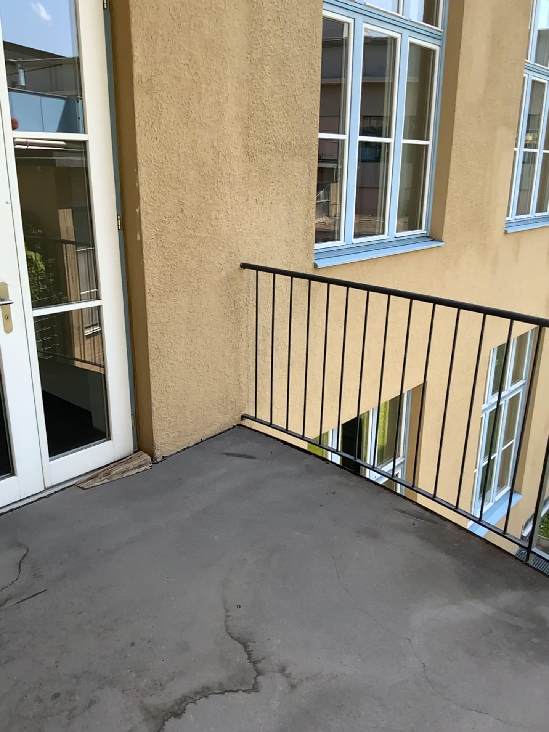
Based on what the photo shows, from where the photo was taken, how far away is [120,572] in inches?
96.8

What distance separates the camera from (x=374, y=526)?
2.79 metres

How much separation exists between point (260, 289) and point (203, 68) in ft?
4.13

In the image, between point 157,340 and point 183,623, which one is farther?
point 157,340

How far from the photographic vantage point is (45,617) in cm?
221

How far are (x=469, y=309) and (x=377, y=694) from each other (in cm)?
155

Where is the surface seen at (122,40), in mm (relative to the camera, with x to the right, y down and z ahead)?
(-694, -1467, 2811)

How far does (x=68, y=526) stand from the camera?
2773 millimetres

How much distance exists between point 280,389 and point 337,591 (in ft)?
6.16

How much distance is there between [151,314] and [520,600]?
2127mm

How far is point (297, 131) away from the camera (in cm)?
369

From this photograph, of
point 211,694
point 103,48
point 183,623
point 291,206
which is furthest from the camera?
point 291,206

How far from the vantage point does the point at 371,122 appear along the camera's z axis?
486cm

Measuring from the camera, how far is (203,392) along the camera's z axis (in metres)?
3.54

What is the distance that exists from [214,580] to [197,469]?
3.10 ft

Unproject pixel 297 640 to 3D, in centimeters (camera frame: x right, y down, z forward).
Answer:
(8, 98, 212)

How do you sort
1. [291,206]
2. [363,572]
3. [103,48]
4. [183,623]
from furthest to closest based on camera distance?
[291,206]
[103,48]
[363,572]
[183,623]

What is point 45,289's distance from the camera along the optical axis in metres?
2.87

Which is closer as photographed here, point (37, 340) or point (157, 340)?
point (37, 340)

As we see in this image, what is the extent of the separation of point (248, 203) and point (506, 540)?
2.22m

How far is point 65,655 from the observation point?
2.05 metres

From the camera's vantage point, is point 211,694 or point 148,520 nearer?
point 211,694

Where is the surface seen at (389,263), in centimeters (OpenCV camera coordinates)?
(94, -77, 495)
